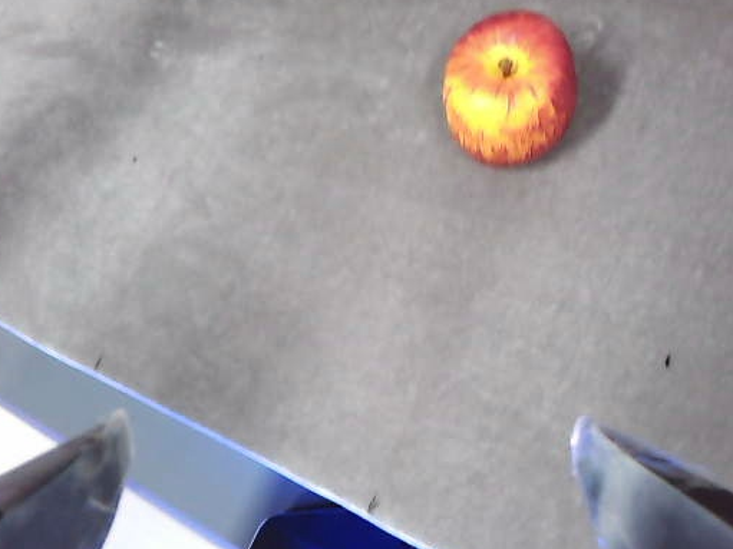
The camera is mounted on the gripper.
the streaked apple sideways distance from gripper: 7.6 centimetres right
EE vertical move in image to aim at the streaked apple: Up
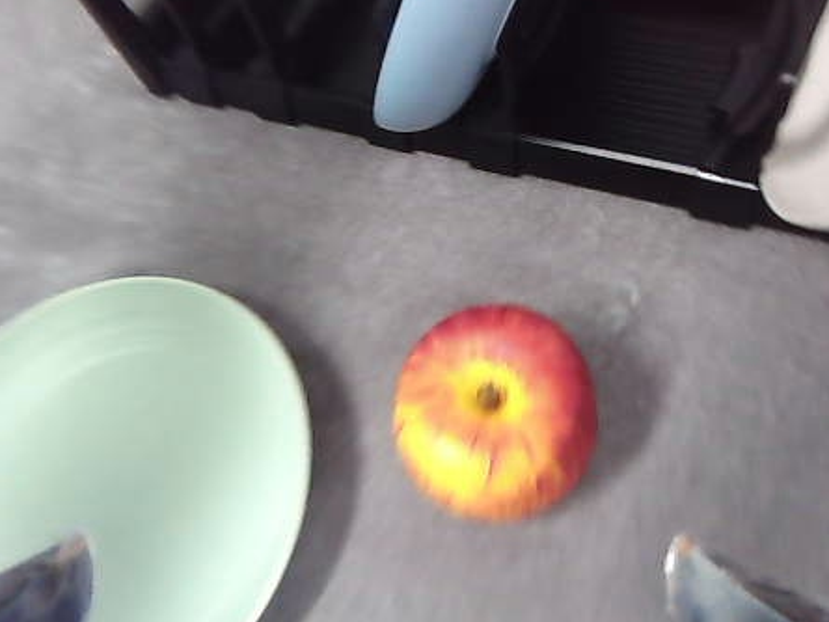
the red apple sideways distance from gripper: 3.6 centimetres right
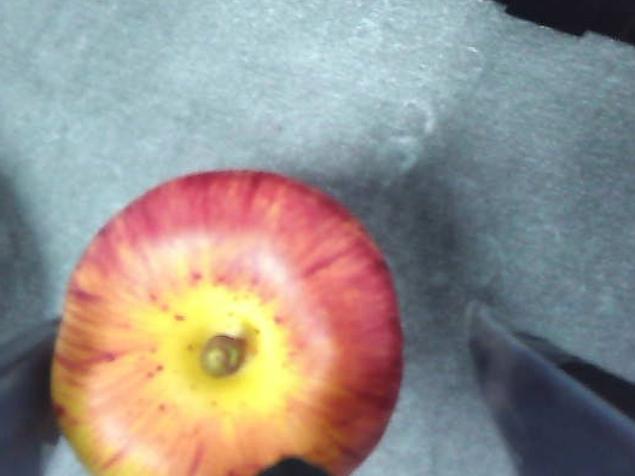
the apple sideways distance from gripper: 1.0 centimetres left
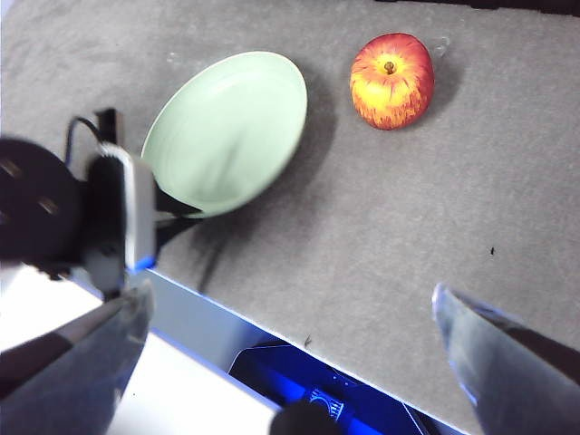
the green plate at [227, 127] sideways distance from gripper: 7.6 centimetres left
